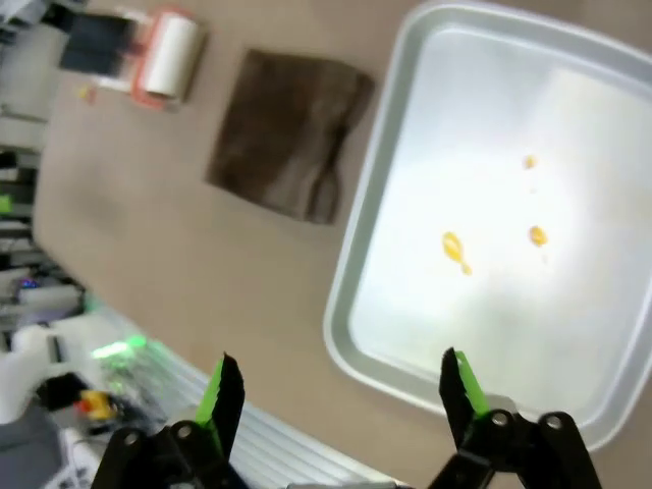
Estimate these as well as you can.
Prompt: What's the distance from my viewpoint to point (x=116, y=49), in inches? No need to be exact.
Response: 14 in.

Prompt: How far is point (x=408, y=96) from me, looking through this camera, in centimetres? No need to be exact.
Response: 31 cm.

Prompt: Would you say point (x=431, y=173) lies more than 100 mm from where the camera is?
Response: Yes.

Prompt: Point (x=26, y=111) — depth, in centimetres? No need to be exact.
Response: 195 cm.

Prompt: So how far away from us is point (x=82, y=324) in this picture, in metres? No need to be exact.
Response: 0.66 m.

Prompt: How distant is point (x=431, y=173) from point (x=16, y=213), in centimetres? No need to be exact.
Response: 230 cm.

